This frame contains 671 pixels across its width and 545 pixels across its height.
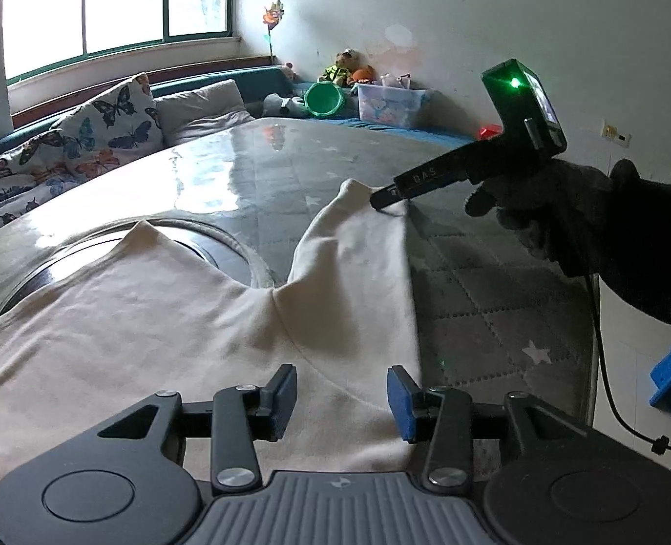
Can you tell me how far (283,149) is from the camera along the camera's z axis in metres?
0.566

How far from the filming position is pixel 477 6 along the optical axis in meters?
1.503

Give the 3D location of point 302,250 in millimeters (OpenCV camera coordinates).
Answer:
(-26, -17, 286)

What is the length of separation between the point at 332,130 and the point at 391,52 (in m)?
1.734

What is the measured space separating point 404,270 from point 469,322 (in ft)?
0.200

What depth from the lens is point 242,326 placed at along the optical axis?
8.86 inches

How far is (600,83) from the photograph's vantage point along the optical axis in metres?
1.313

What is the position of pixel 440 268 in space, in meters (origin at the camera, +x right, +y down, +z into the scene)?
(0.086, -0.003, 0.290)

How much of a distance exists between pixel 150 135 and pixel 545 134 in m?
1.869

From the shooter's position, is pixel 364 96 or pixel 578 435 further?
pixel 364 96

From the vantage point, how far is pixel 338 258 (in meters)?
0.279

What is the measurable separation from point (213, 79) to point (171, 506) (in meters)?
2.378

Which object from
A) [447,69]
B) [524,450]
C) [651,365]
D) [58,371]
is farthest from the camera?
[447,69]

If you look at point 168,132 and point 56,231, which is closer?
point 56,231

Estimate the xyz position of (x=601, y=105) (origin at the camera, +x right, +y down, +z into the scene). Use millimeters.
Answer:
(1373, -887, 1366)

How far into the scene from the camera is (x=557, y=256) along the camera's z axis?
250 millimetres

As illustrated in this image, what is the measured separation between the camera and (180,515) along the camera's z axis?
0.044 metres

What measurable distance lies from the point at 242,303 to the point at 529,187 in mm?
222

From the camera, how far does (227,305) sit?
0.242 meters

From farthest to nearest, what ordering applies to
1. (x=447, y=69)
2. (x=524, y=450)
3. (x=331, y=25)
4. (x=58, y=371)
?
(x=331, y=25)
(x=447, y=69)
(x=58, y=371)
(x=524, y=450)

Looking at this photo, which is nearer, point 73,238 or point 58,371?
point 58,371

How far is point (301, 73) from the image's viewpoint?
2.436 meters

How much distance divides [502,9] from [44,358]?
2234 mm
